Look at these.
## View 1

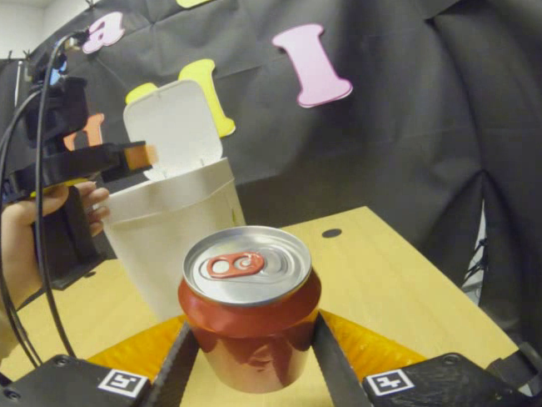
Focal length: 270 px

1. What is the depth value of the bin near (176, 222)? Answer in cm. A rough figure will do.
33 centimetres
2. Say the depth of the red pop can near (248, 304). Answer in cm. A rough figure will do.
9 centimetres
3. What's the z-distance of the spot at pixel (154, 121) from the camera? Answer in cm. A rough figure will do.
47 centimetres
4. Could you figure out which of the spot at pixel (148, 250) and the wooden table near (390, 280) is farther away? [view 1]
The wooden table near (390, 280)
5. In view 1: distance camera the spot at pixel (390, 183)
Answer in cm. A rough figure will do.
74 centimetres
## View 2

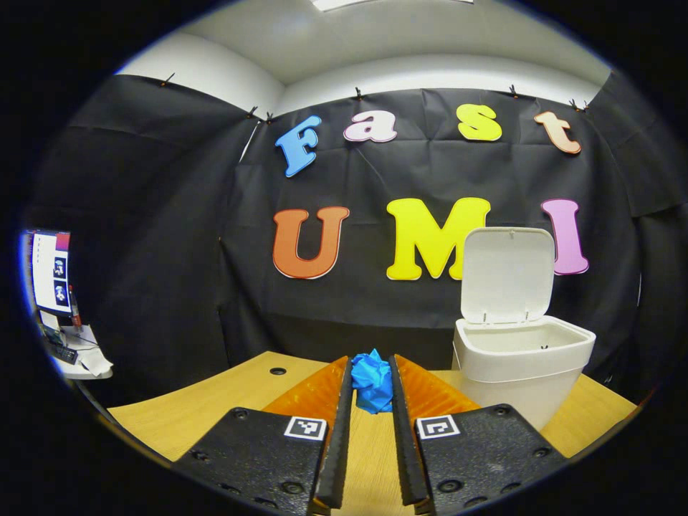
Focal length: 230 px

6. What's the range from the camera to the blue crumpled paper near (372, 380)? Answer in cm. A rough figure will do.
11 centimetres
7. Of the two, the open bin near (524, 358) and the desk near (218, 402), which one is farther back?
The desk
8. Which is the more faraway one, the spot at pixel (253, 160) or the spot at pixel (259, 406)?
The spot at pixel (253, 160)
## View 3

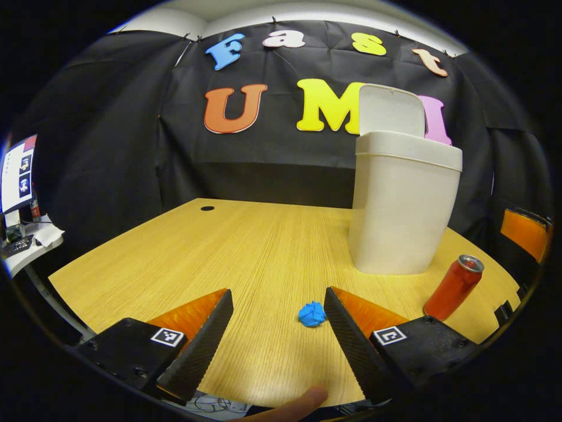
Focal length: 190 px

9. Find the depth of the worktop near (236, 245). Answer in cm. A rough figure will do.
40 centimetres
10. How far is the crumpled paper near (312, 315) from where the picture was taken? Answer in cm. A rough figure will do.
20 centimetres
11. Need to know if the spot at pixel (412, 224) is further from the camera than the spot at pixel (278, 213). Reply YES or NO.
NO
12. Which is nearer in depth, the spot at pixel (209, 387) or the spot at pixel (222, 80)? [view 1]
The spot at pixel (209, 387)
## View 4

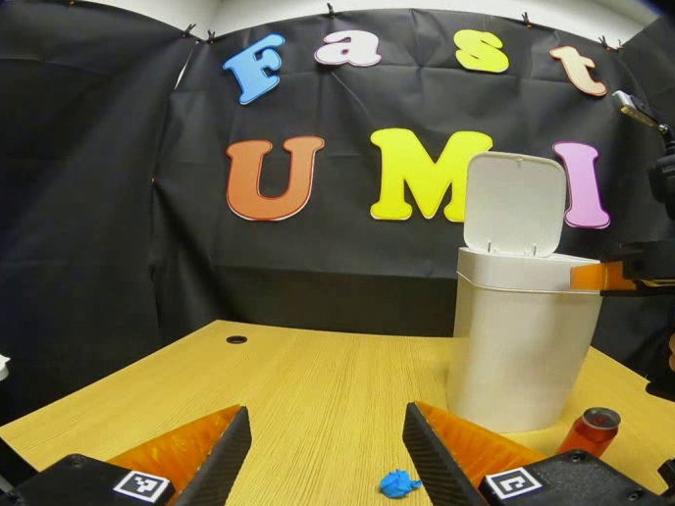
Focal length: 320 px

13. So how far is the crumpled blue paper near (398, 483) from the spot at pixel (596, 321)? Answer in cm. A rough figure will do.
32 centimetres
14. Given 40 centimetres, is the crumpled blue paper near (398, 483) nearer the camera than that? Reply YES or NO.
YES
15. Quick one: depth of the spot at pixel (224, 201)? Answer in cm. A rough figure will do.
84 centimetres
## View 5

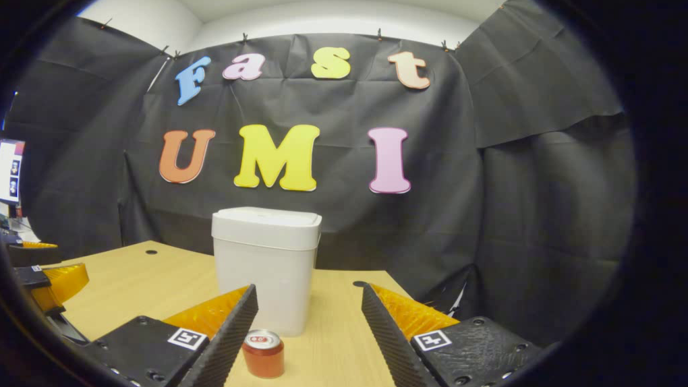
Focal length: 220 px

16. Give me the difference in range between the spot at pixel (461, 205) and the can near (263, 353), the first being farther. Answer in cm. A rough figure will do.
62 centimetres
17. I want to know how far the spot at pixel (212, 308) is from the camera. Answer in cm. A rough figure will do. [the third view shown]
11 centimetres
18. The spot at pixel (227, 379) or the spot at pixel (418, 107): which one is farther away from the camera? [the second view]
The spot at pixel (418, 107)
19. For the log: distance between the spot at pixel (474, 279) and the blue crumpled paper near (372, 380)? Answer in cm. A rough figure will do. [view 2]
31 centimetres
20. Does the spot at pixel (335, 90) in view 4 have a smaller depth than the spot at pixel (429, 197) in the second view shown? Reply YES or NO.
NO
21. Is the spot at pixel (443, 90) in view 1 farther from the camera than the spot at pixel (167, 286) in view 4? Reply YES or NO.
NO
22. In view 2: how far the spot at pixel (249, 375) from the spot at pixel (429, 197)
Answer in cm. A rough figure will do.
83 centimetres
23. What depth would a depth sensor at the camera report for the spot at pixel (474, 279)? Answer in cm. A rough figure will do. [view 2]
34 centimetres
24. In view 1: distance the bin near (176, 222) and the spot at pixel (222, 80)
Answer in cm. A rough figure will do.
61 centimetres
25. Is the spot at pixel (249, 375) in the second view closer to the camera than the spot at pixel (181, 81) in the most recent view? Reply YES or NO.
YES
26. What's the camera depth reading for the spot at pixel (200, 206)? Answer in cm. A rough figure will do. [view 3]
65 centimetres
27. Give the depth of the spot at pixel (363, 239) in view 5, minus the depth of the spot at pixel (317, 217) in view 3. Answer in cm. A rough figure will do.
23 centimetres
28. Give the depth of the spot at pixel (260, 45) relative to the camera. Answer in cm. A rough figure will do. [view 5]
89 centimetres
